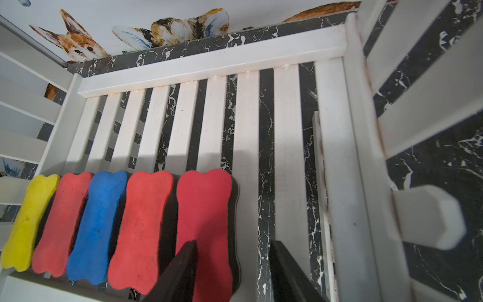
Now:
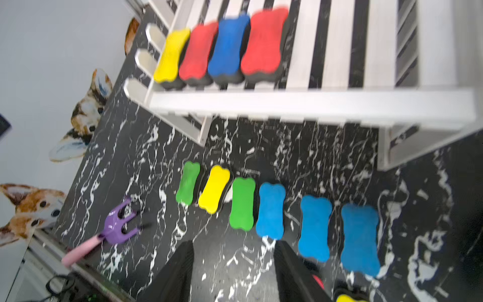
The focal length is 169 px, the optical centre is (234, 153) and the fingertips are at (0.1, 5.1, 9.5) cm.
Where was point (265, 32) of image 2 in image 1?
[143, 216]
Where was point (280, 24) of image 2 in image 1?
[161, 205]
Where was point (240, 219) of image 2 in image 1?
out of view
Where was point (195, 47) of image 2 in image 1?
[58, 216]
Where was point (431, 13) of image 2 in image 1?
[340, 201]
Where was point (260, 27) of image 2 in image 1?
[138, 204]
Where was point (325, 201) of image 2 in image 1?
out of view
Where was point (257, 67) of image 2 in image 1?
[128, 283]
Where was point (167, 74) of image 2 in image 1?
[17, 259]
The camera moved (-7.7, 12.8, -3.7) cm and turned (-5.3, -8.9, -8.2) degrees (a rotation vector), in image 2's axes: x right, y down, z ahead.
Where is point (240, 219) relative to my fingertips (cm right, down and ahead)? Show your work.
Same point in image 1: out of view, so can't triangulate
Depth: about 25.6 cm
Right of the camera: about 1.0 cm
Down from the camera: about 9.4 cm
Offset = (right, down, depth) - fingertips = (1.0, 9.4, 25.6) - (0.1, 5.1, 9.5) = (0.9, 4.3, 16.1) cm
Would the fingertips close on that exact spot? no
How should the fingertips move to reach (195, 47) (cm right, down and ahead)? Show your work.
Same point in image 1: (58, 216)
Lens distortion: small, but non-square pixels can throw off triangulation
Depth: about 19.5 cm
Right of the camera: about -4.5 cm
Down from the camera: about -11.4 cm
Offset = (right, down, depth) - fingertips = (-4.5, -11.4, 19.5) - (0.1, 5.1, 9.5) = (-4.6, -16.5, 10.0) cm
Would the fingertips close on that exact spot? no
